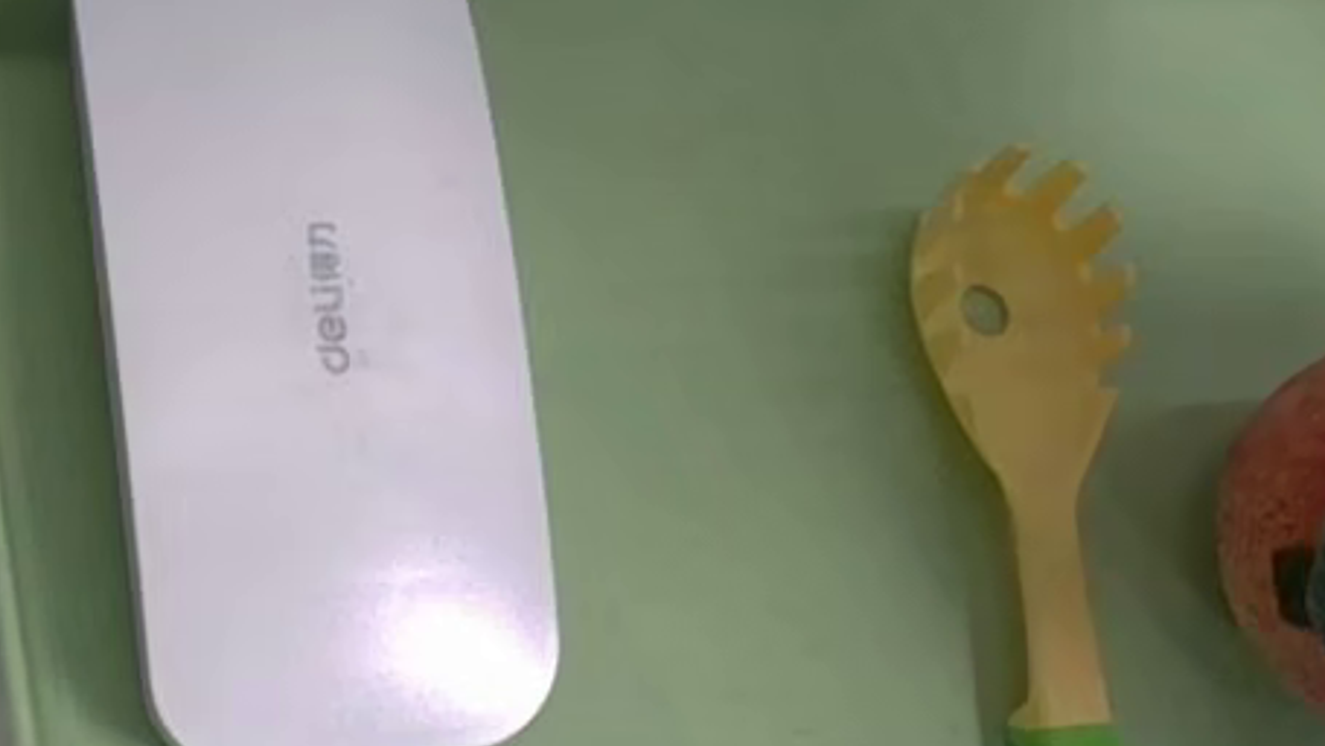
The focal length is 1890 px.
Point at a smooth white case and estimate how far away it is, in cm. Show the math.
Position in the image: (330, 453)
Opposite edges: (108, 355), (519, 308)
Span in the image = √((519 − 108)² + (355 − 308)²) = 414 px
True span ≈ 6.1 cm
Depth = focal length × true span / span in the image = 1890 × 6.1 / 414 = 27.8 cm
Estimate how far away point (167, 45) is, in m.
0.274
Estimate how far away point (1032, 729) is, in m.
0.317
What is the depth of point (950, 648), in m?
0.327
